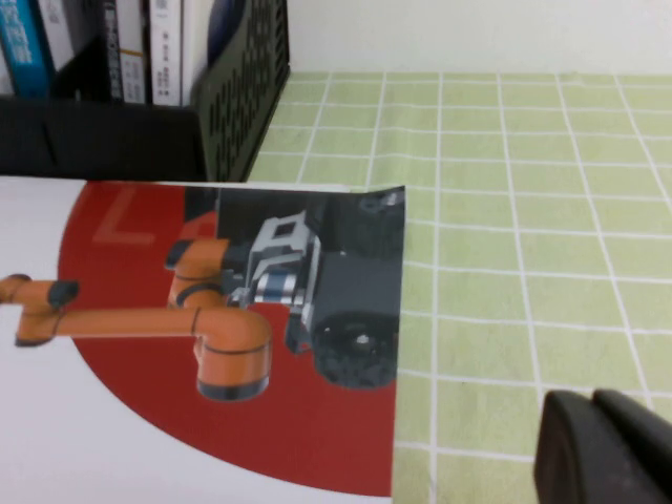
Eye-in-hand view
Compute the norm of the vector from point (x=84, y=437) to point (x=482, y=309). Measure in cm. 20.5
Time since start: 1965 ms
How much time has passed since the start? 1965 ms have passed since the start.
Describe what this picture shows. A printed picture of an orange robot arm on a red and white background lies on a green surface with a white grid, with a dark container of books behind it and a dark object at the lower right corner.
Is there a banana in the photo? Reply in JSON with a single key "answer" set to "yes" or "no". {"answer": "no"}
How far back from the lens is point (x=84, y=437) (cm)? 22.9
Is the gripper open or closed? I can't tell, because only a dark part at the lower right edge is in view.
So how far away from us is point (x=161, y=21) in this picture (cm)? 30.0
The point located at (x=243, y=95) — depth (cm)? 40.5
